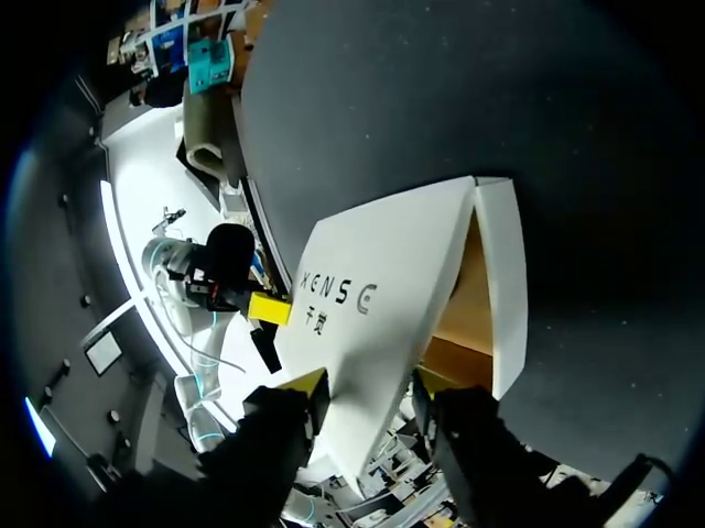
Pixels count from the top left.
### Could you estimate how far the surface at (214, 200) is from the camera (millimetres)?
Along the camera's viewing axis, the surface at (214, 200) is 2192 millimetres out.

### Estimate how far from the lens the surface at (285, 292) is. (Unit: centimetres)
The camera is separated from the surface at (285, 292) by 134.7 centimetres.

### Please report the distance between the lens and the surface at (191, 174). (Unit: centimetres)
The distance from the camera to the surface at (191, 174) is 208.7 centimetres.

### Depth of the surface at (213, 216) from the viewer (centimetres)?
The z-distance from the camera to the surface at (213, 216) is 239.7 centimetres.

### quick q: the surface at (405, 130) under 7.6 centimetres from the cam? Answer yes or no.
No

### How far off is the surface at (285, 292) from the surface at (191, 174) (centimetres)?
Straight-line distance, the surface at (191, 174) to the surface at (285, 292): 240.6 centimetres.

